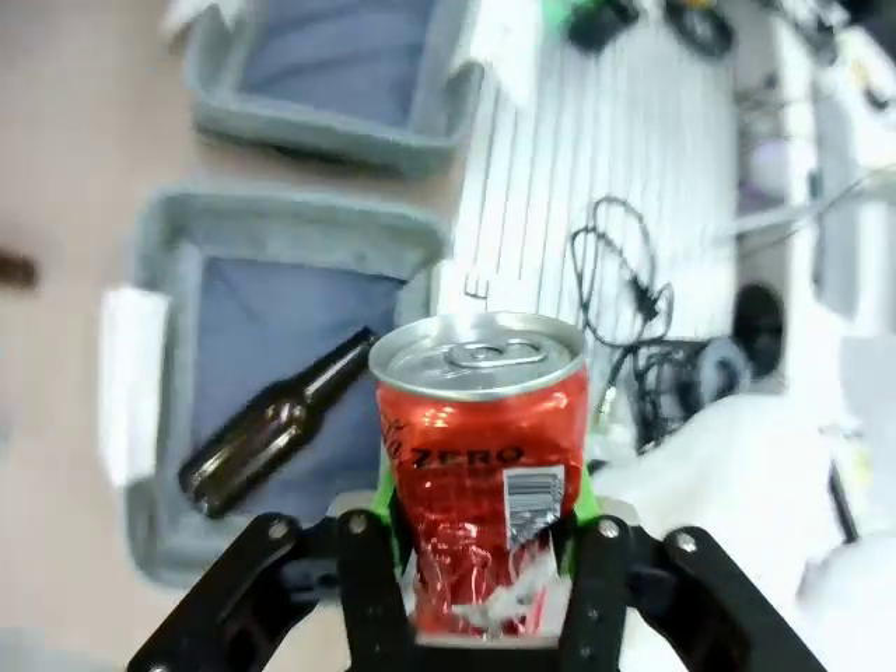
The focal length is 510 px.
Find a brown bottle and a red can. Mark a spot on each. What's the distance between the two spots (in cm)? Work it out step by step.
Brown bottle: at (275, 426), depth ≈ 35.3 cm
Red can: at (480, 392), depth ≈ 10.1 cm
Gap across the image ≈ 13.5 cm
Depth gap = 35.3 − 10.1 = 25.2 cm
Straight-line distance = √(gap across the image² + depth gap²) = √(13.5² + 25.2²) = 28.6 cm
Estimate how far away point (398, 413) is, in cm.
10.9
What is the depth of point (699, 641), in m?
0.08
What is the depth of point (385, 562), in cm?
9.6
